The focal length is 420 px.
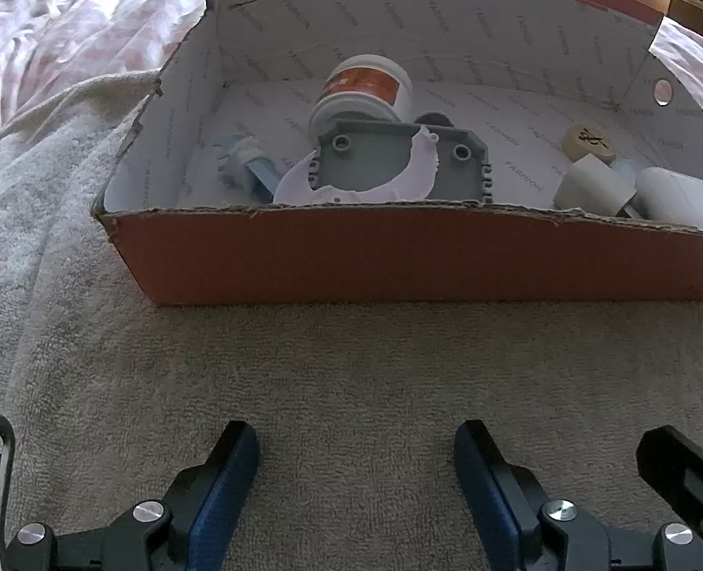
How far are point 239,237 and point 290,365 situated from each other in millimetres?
45

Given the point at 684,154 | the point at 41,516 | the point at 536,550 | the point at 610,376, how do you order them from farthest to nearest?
the point at 684,154
the point at 610,376
the point at 41,516
the point at 536,550

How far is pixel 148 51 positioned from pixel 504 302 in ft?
1.132

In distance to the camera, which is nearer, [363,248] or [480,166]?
[363,248]

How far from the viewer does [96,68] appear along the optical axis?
28.3 centimetres

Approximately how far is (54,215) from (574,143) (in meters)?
0.272

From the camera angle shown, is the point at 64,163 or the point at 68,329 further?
the point at 64,163

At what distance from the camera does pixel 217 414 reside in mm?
124

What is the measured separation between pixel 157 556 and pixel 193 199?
14.6 centimetres

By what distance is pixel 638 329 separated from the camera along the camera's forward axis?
14.4 cm

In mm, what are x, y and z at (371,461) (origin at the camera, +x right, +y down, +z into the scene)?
(6, 52, 117)

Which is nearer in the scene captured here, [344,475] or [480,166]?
[344,475]

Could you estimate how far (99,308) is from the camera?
0.143 metres

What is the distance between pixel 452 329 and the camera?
0.468ft

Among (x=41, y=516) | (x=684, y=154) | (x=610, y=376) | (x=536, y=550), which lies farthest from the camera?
(x=684, y=154)

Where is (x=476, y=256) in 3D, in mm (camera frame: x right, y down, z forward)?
(37, -9, 123)

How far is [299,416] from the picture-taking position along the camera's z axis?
12.5 centimetres

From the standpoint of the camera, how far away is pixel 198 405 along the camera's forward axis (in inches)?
4.93

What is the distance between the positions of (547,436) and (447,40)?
21.8 cm

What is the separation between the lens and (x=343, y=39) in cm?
21.7

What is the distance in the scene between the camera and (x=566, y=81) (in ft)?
0.765

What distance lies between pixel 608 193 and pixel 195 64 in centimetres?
20.0

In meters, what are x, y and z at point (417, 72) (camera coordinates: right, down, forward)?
(0.040, -0.133, 0.236)
